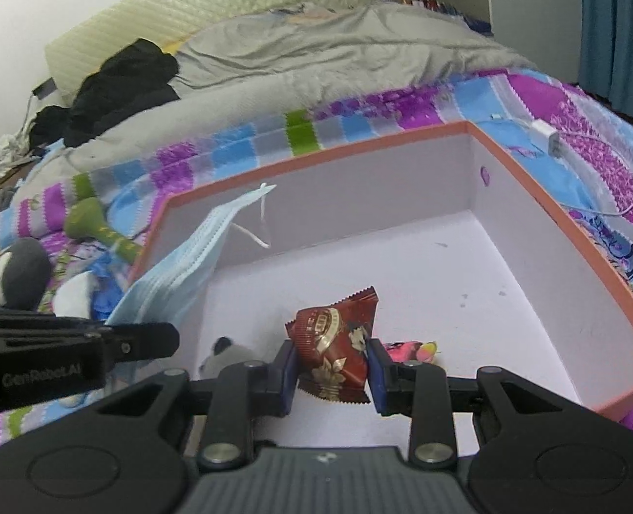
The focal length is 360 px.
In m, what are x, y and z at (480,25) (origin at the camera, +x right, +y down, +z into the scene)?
(0.796, -1.152, 1.385)

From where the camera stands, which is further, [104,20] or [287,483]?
[104,20]

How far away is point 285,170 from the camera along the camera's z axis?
362 mm

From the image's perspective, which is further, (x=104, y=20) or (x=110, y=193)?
(x=104, y=20)

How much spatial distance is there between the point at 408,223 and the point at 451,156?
0.094 m

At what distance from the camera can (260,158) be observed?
0.602 m

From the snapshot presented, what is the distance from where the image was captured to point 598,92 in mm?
1520

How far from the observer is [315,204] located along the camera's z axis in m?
0.390

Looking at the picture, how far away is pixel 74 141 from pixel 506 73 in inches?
44.79

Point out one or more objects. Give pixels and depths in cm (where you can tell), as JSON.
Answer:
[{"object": "red snack packet", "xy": [334, 337], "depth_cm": 13.3}, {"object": "small grey plush", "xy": [224, 355]}]

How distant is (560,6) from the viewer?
4.189ft

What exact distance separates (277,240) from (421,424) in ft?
1.191

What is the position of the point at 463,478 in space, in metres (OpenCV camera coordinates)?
(0.024, 0.037, 0.049)

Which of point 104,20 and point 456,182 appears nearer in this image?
point 456,182

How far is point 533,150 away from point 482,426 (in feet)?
1.693

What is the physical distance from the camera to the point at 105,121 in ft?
2.901

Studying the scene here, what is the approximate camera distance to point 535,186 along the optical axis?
0.774ft

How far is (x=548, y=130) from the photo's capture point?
43.2 cm
